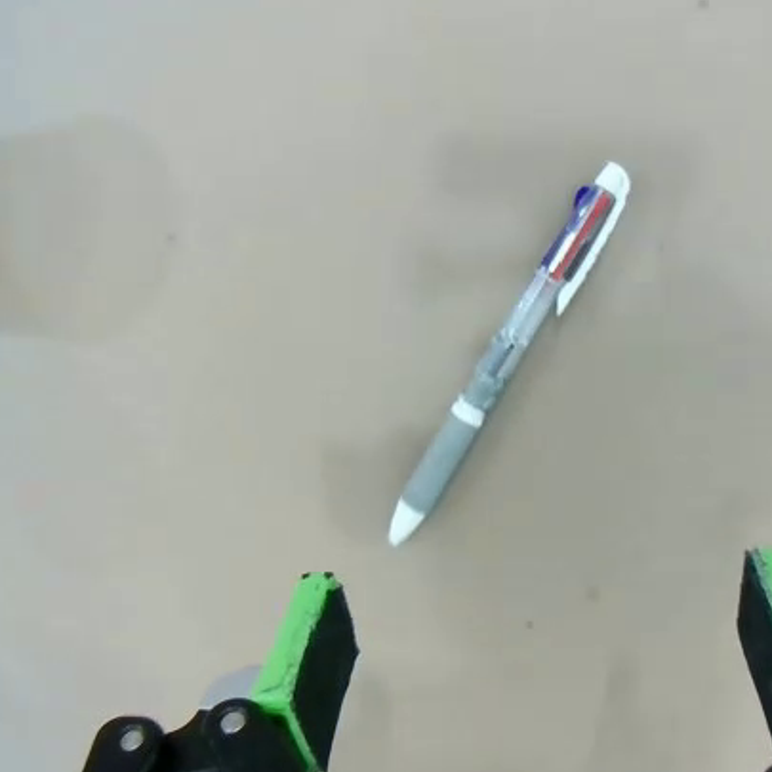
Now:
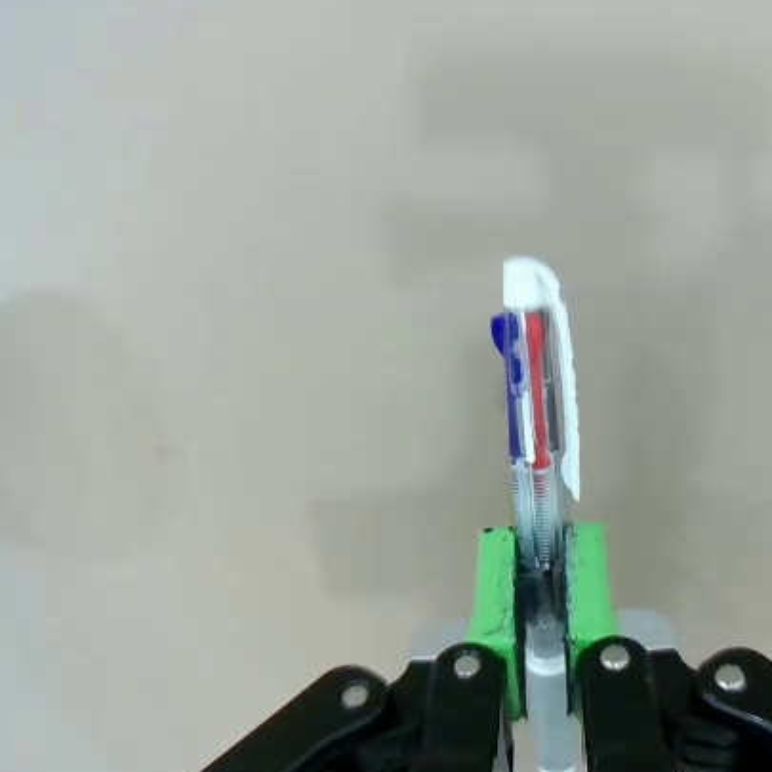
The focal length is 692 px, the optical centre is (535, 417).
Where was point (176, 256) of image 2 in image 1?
[210, 92]
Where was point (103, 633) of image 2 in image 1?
[79, 413]
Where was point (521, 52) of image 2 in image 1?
out of view
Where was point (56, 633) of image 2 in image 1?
[34, 418]
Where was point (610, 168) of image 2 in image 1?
[526, 51]
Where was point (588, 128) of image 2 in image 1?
[513, 24]
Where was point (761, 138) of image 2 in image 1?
[634, 38]
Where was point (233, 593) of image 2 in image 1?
[201, 364]
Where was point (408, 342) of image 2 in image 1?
[372, 159]
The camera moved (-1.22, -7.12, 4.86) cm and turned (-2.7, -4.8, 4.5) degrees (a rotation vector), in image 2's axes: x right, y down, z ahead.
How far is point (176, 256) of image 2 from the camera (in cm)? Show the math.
Same point in image 1: (210, 92)
Lens distortion: too large to triangulate
Depth by eye ~ 15.3 cm
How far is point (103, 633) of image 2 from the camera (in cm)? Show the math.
Same point in image 1: (79, 413)
Lens distortion: too large to triangulate
Depth by eye ~ 19.0 cm
